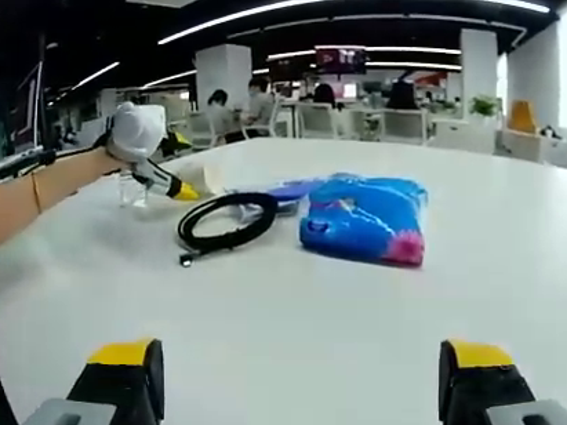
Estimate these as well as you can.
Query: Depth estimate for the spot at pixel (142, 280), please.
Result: That's 27.2 centimetres.
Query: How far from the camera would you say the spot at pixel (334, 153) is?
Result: The camera is 85.8 centimetres from the spot at pixel (334, 153).
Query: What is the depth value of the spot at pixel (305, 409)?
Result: 14.1 centimetres.
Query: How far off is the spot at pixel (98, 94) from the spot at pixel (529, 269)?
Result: About 605.9 centimetres apart.
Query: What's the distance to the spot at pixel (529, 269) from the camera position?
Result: 23.4 centimetres, roughly.
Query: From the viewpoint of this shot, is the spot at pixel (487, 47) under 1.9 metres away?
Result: No
